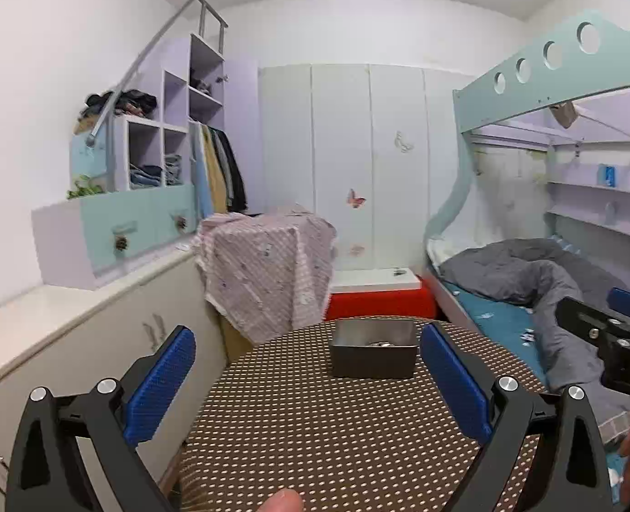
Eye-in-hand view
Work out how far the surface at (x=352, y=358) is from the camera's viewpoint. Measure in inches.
Approx. 16.8 in.
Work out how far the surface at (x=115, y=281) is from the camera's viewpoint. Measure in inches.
Approx. 30.1 in.
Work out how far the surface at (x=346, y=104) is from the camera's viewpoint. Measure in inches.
Approx. 66.1 in.
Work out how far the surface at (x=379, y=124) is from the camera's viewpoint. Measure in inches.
Approx. 67.0 in.
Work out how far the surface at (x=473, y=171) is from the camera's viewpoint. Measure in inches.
Approx. 67.3 in.
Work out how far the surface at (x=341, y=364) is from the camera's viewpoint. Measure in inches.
Approx. 17.1 in.
